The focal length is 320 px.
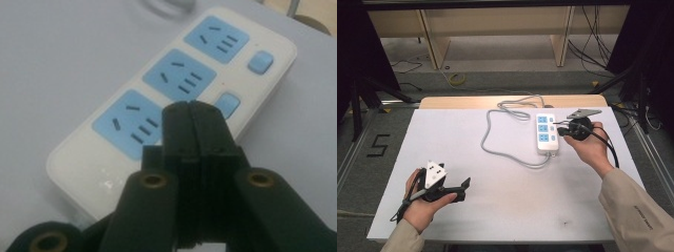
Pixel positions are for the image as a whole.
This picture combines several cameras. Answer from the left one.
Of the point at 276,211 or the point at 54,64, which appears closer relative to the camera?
the point at 276,211

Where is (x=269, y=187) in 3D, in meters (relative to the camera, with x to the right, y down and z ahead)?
(0.021, 0.013, 0.070)

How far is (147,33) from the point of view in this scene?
0.826ft

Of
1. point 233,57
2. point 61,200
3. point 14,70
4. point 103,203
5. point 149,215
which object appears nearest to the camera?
point 149,215

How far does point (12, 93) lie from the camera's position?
0.709 feet

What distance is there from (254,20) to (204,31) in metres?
0.075

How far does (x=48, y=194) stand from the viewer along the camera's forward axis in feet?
0.604

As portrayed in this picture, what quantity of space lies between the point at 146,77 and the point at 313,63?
137mm

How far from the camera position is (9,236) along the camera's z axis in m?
0.172

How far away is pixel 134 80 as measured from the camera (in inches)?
7.55

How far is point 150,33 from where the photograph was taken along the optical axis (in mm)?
252

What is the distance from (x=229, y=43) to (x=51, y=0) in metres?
0.159

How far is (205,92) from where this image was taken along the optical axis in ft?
0.623

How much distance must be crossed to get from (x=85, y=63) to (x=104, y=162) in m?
0.099

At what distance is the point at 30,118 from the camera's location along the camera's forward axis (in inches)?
8.19

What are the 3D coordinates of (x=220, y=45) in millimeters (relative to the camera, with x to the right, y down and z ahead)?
(34, -53, 210)

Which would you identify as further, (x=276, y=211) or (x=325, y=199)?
(x=325, y=199)
